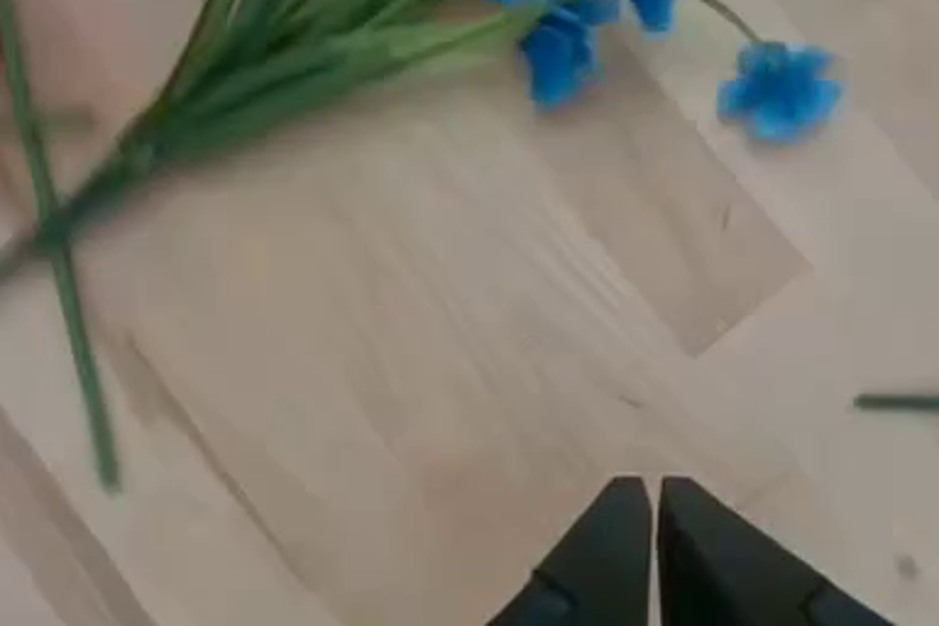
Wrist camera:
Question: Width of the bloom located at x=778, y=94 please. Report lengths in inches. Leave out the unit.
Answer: 1.3

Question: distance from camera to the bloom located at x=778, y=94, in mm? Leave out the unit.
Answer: 249

